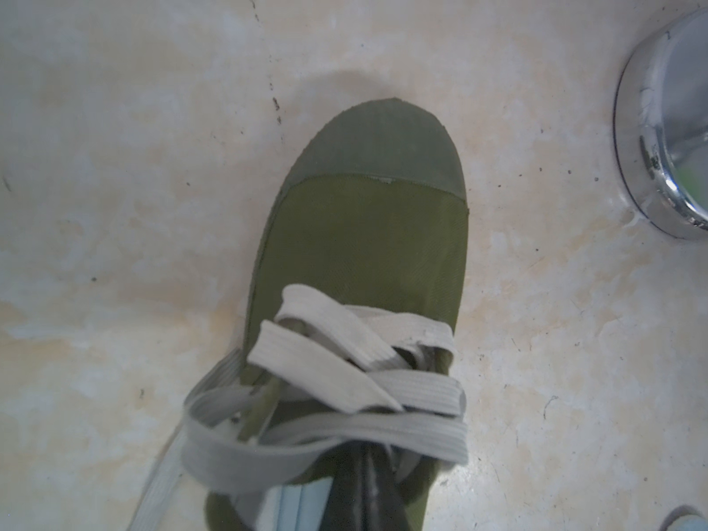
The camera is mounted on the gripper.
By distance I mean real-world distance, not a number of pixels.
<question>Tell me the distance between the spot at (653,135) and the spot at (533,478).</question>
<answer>0.222 metres.</answer>
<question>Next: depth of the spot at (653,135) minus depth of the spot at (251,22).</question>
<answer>0.040 metres.</answer>
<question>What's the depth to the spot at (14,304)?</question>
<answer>0.129 metres.</answer>
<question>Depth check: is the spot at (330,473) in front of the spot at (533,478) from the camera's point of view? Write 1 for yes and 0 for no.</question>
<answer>1</answer>
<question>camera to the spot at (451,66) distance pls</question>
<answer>0.184 metres.</answer>
